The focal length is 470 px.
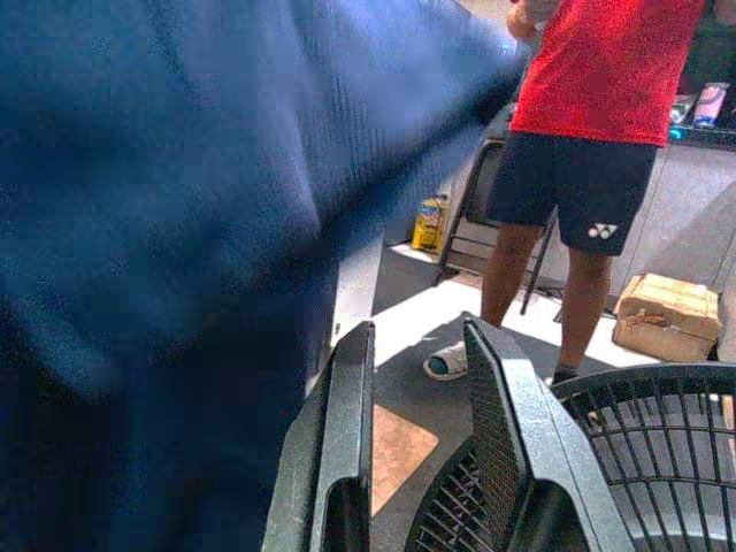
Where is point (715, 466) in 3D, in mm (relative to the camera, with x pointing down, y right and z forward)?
(89, 159, 212)

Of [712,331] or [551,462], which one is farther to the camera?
[712,331]

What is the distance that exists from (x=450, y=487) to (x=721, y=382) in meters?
0.151

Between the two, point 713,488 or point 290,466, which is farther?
point 713,488

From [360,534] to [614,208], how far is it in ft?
3.708

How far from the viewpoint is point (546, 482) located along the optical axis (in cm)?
6.6

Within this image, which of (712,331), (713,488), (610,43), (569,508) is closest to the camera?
(569,508)

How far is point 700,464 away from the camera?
8.51 inches

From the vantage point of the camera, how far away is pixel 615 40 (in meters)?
0.956

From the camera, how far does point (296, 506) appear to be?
0.063m

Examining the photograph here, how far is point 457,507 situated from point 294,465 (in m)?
0.242

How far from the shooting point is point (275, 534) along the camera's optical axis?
2.46 inches

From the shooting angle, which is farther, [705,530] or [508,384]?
[705,530]

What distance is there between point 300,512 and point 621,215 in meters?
1.150

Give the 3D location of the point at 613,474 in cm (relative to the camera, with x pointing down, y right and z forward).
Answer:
(10.3, 12.4, 23.4)

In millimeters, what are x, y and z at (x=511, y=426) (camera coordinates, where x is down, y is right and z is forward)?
(25, 23, 75)

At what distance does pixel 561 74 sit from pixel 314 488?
115.4cm

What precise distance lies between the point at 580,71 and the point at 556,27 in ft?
0.382

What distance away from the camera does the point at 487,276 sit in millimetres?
1266

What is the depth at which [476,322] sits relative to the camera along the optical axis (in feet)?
0.349

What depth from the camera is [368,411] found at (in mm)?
77

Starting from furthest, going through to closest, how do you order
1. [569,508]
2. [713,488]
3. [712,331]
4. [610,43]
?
[712,331], [610,43], [713,488], [569,508]

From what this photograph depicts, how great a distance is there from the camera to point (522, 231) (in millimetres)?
1174
